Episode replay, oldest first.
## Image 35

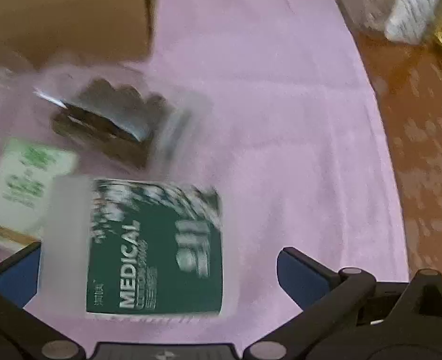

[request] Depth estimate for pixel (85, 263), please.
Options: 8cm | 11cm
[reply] 11cm
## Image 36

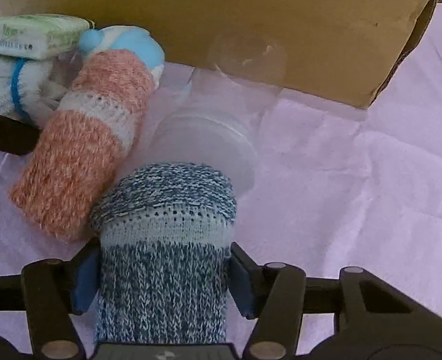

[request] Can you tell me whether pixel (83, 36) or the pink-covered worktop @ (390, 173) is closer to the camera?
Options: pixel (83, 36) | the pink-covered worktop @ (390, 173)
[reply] pixel (83, 36)
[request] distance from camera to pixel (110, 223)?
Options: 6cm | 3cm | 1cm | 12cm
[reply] 12cm
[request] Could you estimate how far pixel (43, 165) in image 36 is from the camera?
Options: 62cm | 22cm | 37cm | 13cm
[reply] 13cm
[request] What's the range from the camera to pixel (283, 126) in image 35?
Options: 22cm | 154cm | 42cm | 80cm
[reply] 22cm
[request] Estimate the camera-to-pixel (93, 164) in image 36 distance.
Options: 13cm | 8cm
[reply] 13cm
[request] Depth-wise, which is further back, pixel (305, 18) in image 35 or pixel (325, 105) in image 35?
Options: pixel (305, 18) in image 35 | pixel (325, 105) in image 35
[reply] pixel (305, 18) in image 35
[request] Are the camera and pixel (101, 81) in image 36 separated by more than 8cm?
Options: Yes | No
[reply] Yes
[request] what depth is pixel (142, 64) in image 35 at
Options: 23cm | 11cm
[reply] 23cm
